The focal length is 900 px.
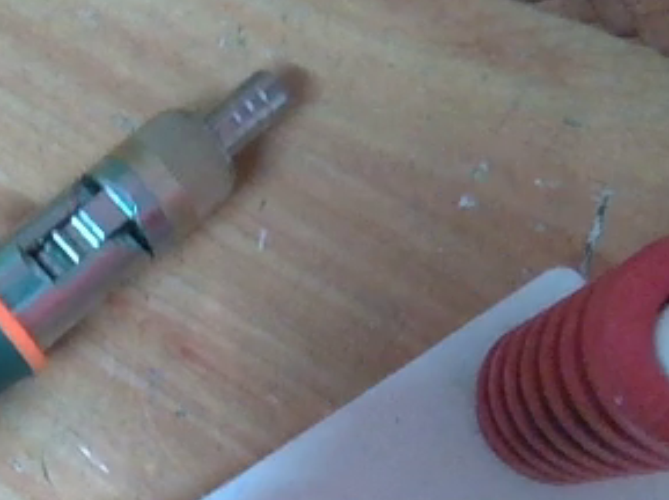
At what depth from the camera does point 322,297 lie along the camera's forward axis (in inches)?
7.28

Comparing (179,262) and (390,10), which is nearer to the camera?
(179,262)

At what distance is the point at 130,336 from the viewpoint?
0.176 metres

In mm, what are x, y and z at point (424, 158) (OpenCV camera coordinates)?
(18, -19, 198)

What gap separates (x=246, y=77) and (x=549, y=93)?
6.5 centimetres

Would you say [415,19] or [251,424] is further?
[415,19]

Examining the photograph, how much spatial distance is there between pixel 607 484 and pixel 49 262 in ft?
0.352

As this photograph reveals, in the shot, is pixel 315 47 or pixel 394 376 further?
pixel 315 47

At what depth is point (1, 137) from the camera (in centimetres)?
18.4

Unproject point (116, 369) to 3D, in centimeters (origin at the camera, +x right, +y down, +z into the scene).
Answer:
(-4.3, 2.4, 17.3)

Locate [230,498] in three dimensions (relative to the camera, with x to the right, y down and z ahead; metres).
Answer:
(-0.018, 0.044, 0.155)

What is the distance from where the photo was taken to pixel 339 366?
181mm

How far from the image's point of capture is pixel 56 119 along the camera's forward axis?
187mm

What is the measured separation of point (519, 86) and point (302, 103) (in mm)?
47

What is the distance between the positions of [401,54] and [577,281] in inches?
2.46

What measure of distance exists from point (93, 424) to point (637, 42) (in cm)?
14.4

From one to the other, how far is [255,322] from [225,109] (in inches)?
1.67

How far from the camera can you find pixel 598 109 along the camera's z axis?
208 millimetres

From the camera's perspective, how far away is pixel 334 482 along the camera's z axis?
15.9 cm

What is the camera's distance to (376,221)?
19.2 cm

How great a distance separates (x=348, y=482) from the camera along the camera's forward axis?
15.9cm
